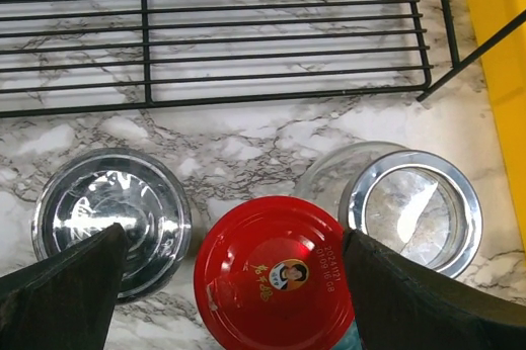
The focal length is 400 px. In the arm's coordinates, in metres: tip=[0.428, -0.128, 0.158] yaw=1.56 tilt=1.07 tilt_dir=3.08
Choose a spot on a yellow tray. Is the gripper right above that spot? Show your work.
Yellow tray: pixel (525, 68)
Going straight down, the gripper lands at: (228, 239)
Offset right in the image ≈ 0.202 m
Offset up in the image ≈ 0.119 m
Image right, in the arm's axes = (cos(yaw), sin(yaw)) = (cos(1.56), sin(1.56)) = (0.011, 1.000)
Image up, in the arm's axes = (-sin(yaw), cos(yaw)) = (-1.000, 0.011)
Move = offset right · image right + offset up · image up = 0.202 · (0.011, 1.000) + 0.119 · (-1.000, 0.011) = (-0.117, 0.203) m
New position = tip + move = (0.428, -0.128) + (-0.117, 0.203) = (0.311, 0.075) m
Distance to move = √((-0.117)² + 0.203²) = 0.234 m
Lined up (within 0.02 m)? 0.234 ≥ 0.02, so no
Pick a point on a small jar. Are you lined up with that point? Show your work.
Small jar: pixel (403, 196)
Going straight down, the gripper lands at: (228, 239)
Offset right in the image ≈ 0.088 m
Offset up in the image ≈ 0.023 m
Image right, in the arm's axes = (cos(yaw), sin(yaw)) = (cos(1.56), sin(1.56)) = (0.011, 1.000)
Image up, in the arm's axes = (-sin(yaw), cos(yaw)) = (-1.000, 0.011)
Move = offset right · image right + offset up · image up = 0.088 · (0.011, 1.000) + 0.023 · (-1.000, 0.011) = (-0.022, 0.088) m
New position = tip + move = (0.428, -0.128) + (-0.022, 0.088) = (0.406, -0.040) m
Distance to move = √((-0.022)² + 0.088²) = 0.091 m
Lined up (within 0.02 m)? 0.091 ≥ 0.02, so no
